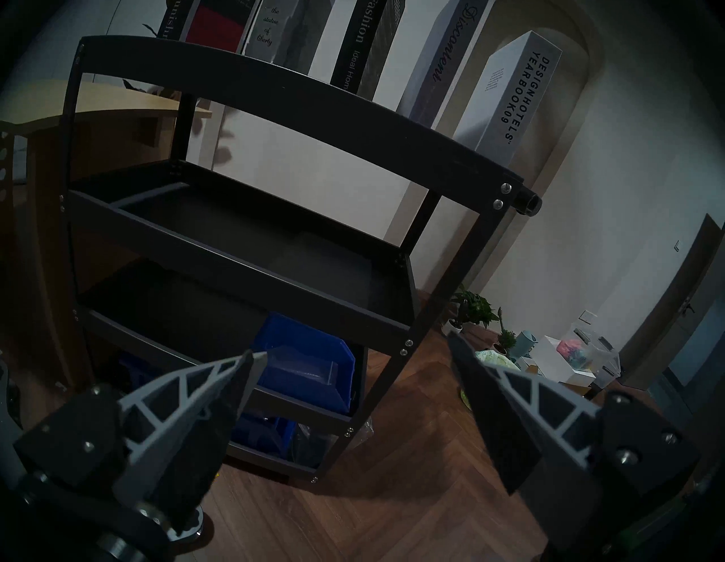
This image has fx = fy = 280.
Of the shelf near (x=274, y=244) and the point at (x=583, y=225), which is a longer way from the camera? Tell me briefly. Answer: the point at (x=583, y=225)
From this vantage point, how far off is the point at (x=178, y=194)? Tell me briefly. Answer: 614 millimetres.
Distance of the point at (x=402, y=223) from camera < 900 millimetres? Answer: No.
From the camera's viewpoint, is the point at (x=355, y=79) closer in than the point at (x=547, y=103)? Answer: Yes.
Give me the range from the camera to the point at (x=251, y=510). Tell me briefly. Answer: The camera is 612 millimetres from the point at (x=251, y=510).
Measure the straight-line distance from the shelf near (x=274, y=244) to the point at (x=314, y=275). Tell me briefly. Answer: Roughly 125 millimetres.
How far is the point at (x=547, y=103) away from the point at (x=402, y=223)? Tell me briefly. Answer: It comes to 1212 millimetres.
